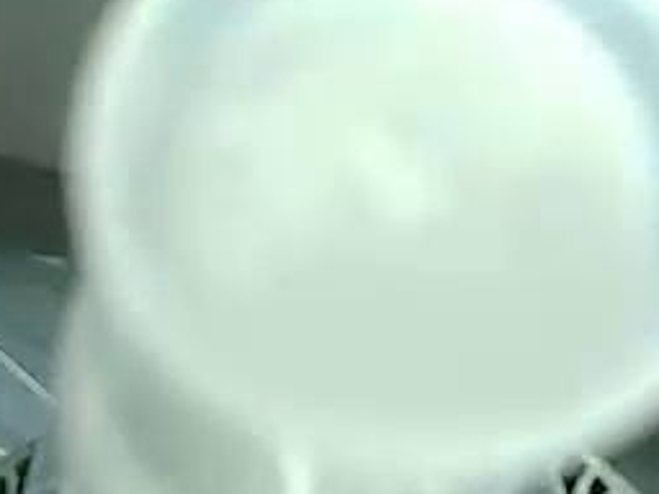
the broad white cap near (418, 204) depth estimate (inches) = 2.9
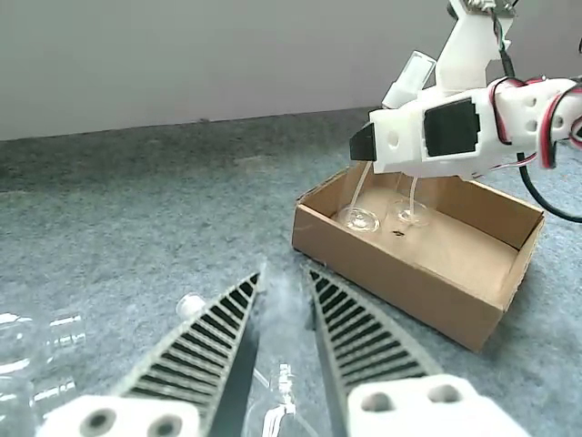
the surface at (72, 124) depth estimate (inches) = 16.4
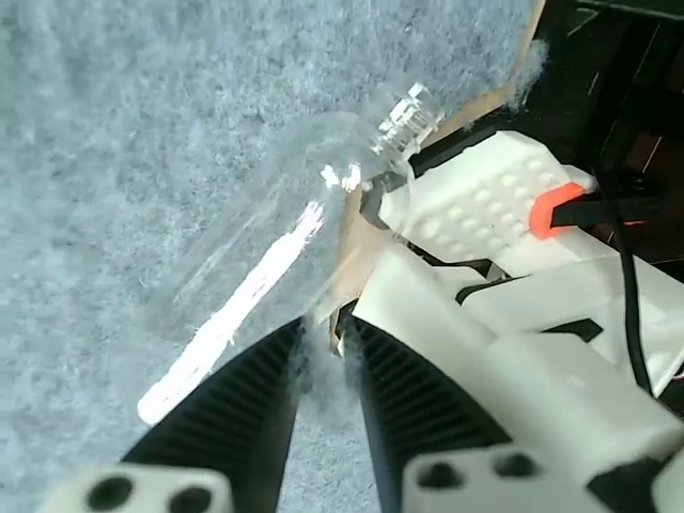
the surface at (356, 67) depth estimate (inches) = 5.2
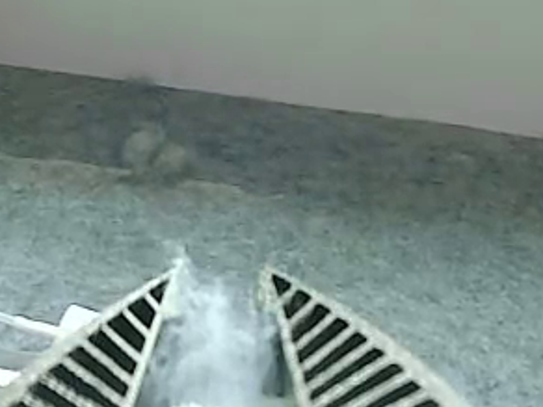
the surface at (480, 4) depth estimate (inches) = 17.8
